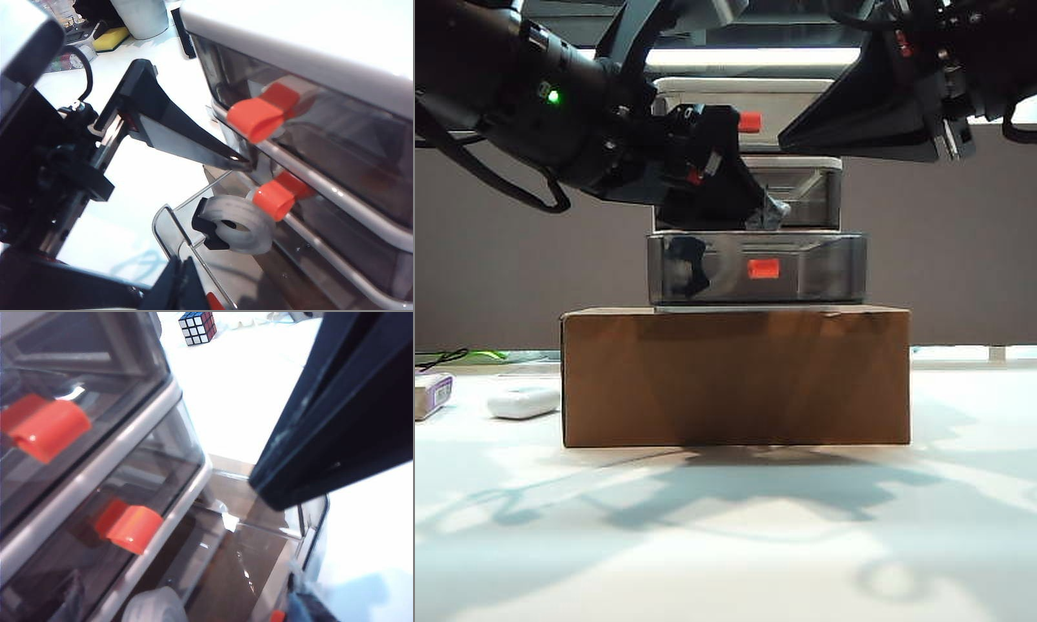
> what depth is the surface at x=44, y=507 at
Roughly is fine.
9 cm
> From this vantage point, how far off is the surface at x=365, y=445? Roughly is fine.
8 cm
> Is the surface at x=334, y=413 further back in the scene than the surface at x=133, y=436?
no
